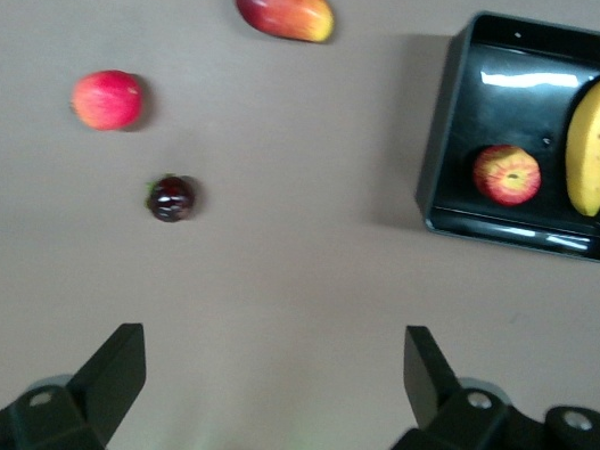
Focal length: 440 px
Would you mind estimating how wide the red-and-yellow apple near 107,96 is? 3.2 inches
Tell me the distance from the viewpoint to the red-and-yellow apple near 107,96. 20.6 inches
